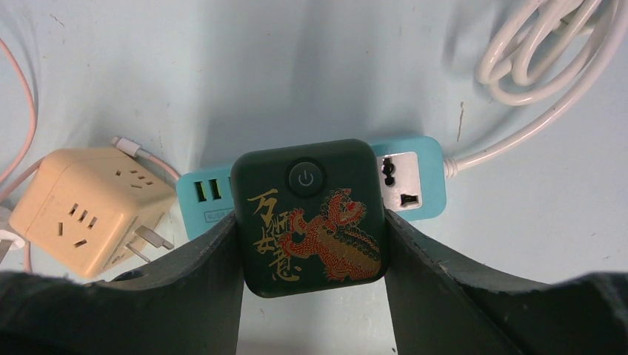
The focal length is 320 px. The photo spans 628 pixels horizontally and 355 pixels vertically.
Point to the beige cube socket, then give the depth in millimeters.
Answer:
(81,211), 171 millimeters

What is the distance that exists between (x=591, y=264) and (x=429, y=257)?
0.664 feet

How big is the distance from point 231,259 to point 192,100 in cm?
15.0

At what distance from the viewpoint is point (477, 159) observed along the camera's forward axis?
0.20 m

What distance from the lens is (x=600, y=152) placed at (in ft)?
0.67

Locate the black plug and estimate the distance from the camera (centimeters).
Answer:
(309, 211), 11.6 centimeters

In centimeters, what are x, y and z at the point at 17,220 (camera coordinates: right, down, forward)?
(-16.6, 2.3, 17.5)

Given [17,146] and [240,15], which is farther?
[17,146]

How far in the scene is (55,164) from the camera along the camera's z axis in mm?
171

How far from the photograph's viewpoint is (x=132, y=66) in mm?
219

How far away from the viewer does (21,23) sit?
8.70 inches

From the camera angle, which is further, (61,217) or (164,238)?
(164,238)

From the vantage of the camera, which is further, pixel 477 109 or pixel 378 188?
pixel 477 109

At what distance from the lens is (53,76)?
0.733 feet

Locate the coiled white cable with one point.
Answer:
[548,52]

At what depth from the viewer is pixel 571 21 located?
180 millimetres

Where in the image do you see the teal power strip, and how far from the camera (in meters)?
(415, 181), 0.181 meters

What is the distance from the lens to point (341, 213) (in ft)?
0.38

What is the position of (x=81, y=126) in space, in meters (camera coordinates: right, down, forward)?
(-0.169, -0.038, 0.226)

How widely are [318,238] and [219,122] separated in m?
0.14

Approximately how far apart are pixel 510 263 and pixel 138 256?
261 millimetres
